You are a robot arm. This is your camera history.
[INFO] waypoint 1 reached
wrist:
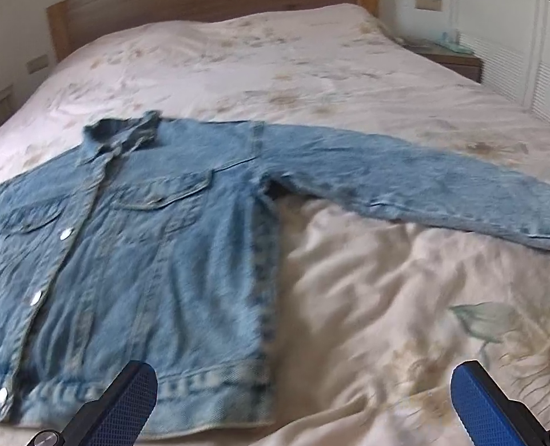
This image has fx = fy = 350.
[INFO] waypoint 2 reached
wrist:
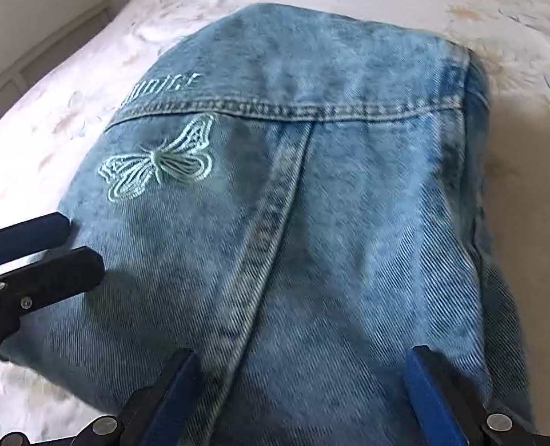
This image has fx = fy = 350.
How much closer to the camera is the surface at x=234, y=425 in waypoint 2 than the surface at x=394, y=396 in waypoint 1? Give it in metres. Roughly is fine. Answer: 0.09m
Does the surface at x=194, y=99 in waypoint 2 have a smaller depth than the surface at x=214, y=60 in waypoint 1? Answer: yes
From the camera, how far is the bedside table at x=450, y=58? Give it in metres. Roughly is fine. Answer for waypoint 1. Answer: 1.50m
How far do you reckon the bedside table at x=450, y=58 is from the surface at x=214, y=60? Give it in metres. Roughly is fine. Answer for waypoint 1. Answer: 1.20m
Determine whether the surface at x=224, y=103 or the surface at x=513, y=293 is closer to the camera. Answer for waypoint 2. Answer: the surface at x=513, y=293
